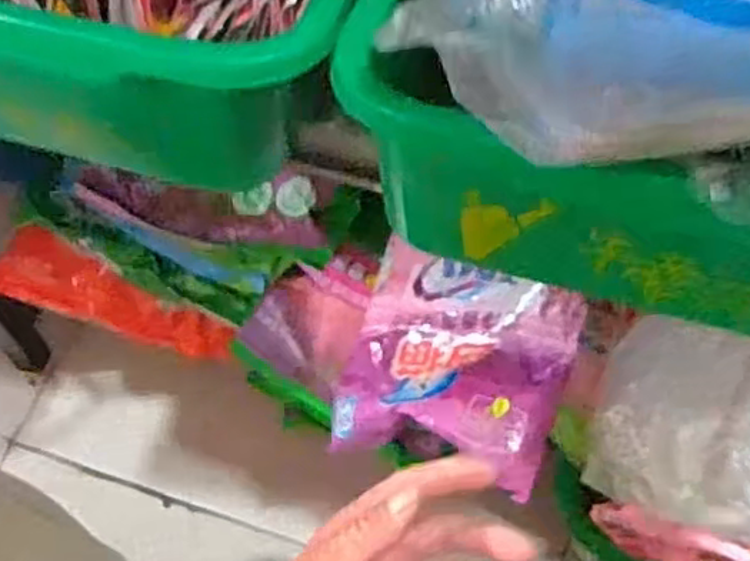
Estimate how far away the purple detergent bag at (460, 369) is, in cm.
57.9
